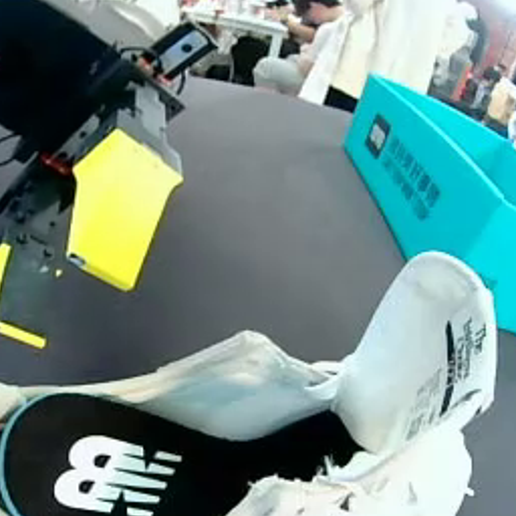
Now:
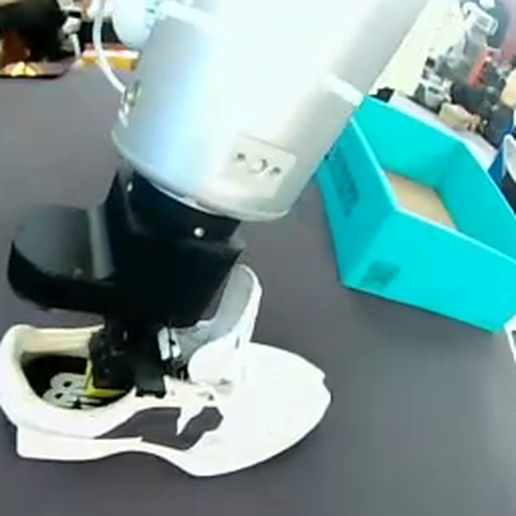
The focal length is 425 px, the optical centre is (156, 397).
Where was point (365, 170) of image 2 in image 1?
[446, 160]
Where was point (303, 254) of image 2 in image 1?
[375, 267]
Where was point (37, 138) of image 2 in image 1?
hidden
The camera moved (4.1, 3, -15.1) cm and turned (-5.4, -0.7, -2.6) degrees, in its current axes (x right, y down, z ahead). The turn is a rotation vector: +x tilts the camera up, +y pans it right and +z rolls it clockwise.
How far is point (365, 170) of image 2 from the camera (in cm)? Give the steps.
Same point in image 1: (446, 160)
Lens distortion: too large to triangulate
Depth: about 42.7 cm
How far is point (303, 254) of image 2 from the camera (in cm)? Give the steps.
Same point in image 1: (375, 267)
Lens distortion: too large to triangulate
Depth: about 50.9 cm
